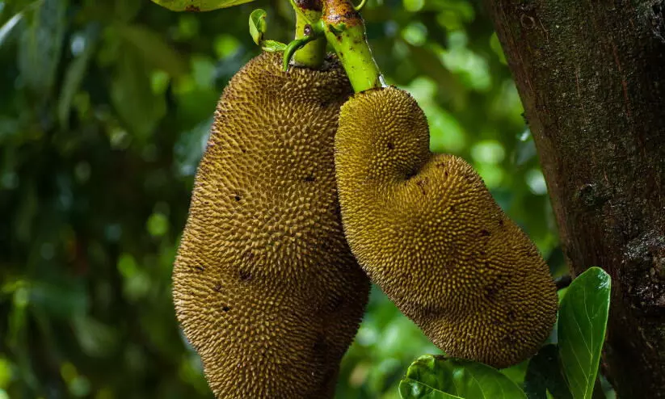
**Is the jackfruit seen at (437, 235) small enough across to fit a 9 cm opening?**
Nope.

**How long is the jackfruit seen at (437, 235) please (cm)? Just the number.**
35

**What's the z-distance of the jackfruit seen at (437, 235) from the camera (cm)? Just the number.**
122

